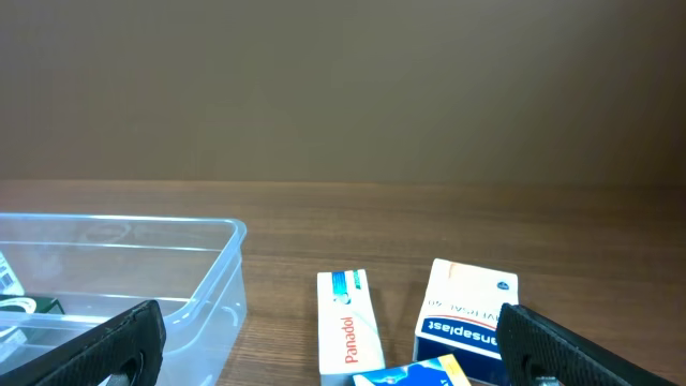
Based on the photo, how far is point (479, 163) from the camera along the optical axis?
60.3cm

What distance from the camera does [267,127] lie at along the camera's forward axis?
60.9cm

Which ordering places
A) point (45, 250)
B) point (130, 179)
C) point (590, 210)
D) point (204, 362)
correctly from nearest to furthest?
point (204, 362) < point (45, 250) < point (590, 210) < point (130, 179)

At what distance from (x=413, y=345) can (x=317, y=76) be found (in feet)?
1.385

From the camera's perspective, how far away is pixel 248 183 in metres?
0.652

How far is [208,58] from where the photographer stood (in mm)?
564

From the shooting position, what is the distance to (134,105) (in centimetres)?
61.3

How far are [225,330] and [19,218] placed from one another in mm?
246

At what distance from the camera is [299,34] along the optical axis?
53.6 cm

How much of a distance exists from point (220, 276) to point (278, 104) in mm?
396

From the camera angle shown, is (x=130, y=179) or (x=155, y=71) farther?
(x=130, y=179)

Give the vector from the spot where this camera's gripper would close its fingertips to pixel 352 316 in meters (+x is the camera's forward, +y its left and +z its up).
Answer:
(0.223, -0.011, -0.080)

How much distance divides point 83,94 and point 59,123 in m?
0.085

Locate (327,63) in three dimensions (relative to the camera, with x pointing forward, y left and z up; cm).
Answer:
(55.2, 2.0, 20.3)

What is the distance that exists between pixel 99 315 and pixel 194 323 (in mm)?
204

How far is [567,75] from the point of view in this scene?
1.728 ft

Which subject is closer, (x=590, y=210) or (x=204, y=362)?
(x=204, y=362)

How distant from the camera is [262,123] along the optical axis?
0.606 m

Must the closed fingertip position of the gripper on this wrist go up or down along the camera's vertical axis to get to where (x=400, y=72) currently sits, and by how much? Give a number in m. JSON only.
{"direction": "up", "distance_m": 0.223}

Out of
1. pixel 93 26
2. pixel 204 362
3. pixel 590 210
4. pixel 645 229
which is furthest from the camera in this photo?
pixel 93 26

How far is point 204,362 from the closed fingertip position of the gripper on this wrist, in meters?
0.212

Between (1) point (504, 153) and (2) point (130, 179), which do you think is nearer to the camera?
(1) point (504, 153)

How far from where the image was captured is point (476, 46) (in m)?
0.520

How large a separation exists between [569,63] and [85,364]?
2.109 ft

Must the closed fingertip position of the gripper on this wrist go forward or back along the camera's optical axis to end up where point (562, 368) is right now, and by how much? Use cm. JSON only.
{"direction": "back", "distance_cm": 2.4}

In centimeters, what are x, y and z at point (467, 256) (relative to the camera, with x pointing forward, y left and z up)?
(42.9, -15.8, -8.0)

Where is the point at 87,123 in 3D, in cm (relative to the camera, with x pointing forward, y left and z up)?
(63.6, 46.7, 12.5)
